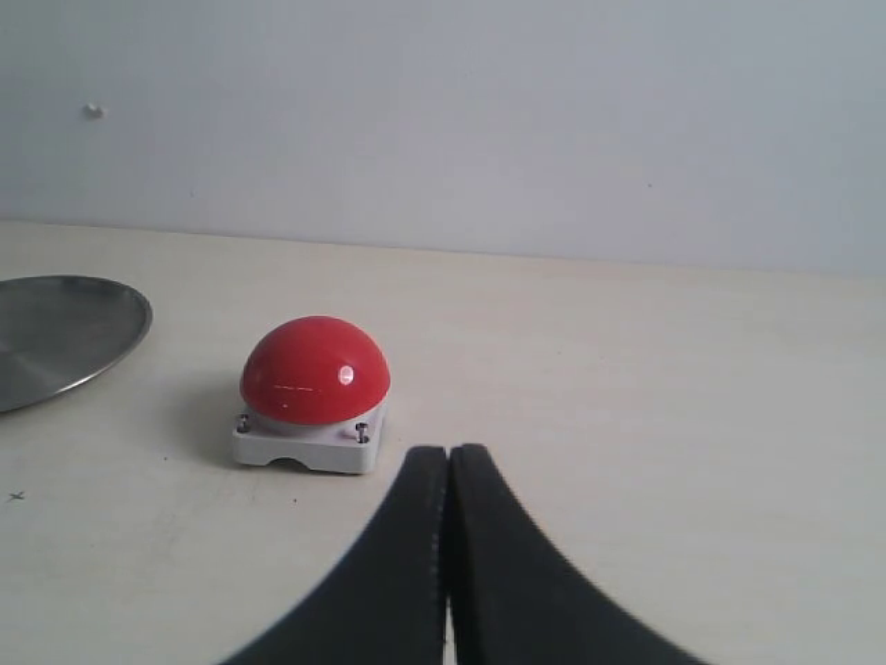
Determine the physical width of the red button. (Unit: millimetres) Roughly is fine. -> 85 mm
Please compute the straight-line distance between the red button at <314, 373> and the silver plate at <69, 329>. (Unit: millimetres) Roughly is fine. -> 272 mm
